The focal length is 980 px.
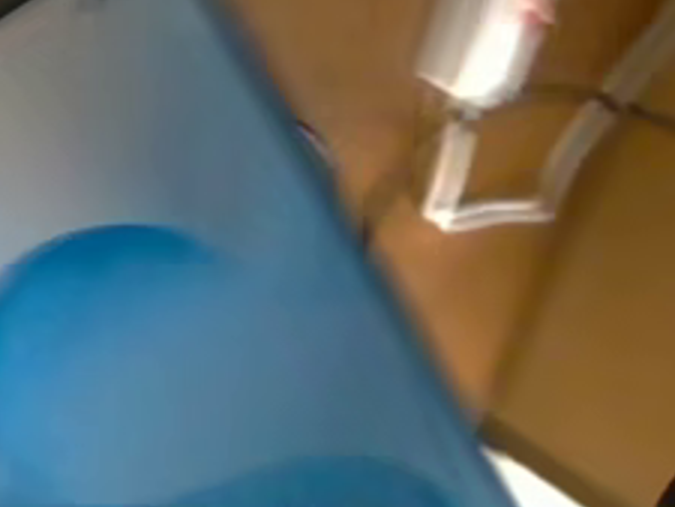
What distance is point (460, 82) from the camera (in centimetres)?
48.7

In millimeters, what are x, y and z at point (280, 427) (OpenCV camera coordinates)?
(-5, 13, 76)

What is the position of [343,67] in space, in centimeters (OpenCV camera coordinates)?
(0.2, -7.8, 41.0)

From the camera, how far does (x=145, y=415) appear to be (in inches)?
2.95

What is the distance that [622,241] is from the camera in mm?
874

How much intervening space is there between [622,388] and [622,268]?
0.366ft

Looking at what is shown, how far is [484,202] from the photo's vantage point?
2.091 feet

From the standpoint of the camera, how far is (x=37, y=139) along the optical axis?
0.06 metres

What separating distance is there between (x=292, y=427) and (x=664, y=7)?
75.4cm

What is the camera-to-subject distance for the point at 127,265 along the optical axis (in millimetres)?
69

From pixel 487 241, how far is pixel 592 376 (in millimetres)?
292

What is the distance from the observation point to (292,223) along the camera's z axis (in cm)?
6.8

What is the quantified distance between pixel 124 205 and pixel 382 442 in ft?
0.09

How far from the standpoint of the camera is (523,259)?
2.584ft

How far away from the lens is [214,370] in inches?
2.88

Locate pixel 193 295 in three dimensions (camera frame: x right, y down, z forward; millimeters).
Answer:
(-11, 3, 70)

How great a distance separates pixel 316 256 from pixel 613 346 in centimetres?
87.0
